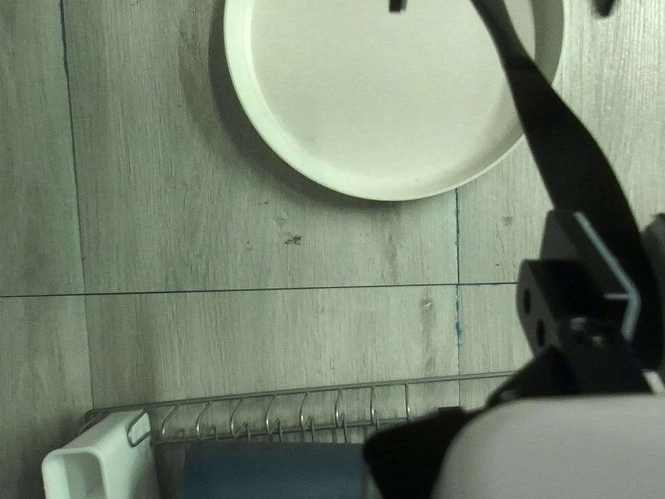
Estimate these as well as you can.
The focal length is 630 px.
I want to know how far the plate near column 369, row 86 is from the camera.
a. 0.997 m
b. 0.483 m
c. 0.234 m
b
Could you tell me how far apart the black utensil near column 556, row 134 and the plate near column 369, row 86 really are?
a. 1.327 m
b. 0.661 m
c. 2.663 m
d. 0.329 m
d
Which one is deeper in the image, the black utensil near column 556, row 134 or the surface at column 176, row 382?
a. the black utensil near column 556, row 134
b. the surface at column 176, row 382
b
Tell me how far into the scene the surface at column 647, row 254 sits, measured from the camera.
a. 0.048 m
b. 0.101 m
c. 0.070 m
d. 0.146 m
d
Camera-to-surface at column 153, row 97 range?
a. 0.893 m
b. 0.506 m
b
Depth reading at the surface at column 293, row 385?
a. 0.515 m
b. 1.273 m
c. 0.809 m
a
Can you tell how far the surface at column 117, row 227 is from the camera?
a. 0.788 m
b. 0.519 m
b
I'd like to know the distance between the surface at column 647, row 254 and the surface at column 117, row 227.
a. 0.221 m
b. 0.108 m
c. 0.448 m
c
